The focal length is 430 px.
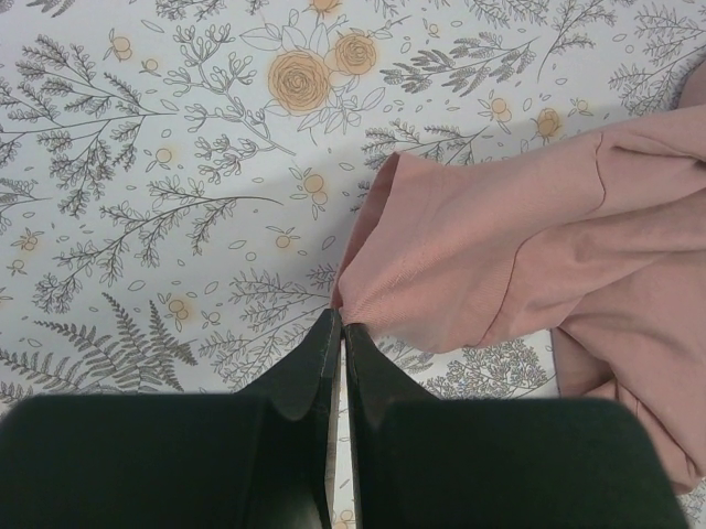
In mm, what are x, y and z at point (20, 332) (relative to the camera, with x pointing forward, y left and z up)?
(259, 197, -39)

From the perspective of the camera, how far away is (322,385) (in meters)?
0.084

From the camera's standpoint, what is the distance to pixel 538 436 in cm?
3.1

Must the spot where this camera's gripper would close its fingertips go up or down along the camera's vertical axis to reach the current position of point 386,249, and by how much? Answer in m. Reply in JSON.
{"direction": "up", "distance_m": 0.025}

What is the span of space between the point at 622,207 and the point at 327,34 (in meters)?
0.202

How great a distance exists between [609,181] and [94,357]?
30.9 centimetres

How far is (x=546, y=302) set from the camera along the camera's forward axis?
0.826ft

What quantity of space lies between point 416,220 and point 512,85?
0.593 ft

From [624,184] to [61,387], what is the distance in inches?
13.48

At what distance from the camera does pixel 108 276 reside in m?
0.265

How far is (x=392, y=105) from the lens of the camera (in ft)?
0.932

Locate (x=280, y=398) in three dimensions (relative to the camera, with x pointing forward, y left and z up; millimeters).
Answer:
(76, 11, -23)

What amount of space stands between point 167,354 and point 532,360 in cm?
25.2

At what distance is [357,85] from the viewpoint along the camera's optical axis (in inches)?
11.02

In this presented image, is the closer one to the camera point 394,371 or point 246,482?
point 246,482

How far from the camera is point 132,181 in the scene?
0.263 m

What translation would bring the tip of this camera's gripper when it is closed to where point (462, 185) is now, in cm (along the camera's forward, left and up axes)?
(5.2, -5.7, 5.7)

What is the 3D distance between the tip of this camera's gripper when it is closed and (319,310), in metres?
0.138

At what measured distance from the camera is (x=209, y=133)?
268 millimetres

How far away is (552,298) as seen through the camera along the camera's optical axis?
0.817 feet

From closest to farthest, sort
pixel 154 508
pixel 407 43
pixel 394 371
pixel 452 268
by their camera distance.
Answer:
1. pixel 154 508
2. pixel 394 371
3. pixel 452 268
4. pixel 407 43

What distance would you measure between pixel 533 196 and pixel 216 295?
0.630 ft

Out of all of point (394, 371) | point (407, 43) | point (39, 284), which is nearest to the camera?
point (394, 371)

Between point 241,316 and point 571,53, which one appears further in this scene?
point 571,53

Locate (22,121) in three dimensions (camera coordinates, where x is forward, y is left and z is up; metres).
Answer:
(0.252, 0.190, 0.087)

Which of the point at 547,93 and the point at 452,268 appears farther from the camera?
the point at 547,93

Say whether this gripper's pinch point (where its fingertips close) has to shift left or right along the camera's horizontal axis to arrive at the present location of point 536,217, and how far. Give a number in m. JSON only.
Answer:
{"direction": "right", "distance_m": 0.087}
